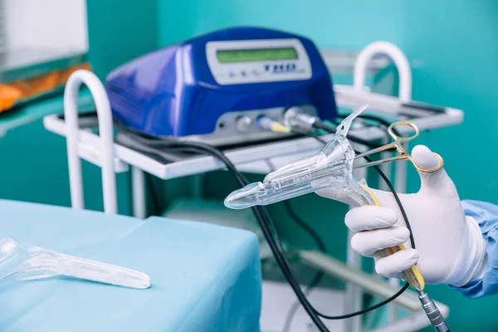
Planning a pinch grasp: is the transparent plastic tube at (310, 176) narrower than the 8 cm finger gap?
yes
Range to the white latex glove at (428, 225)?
103.5 cm
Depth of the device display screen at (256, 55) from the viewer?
126.5 cm
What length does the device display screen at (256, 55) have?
11.6 cm
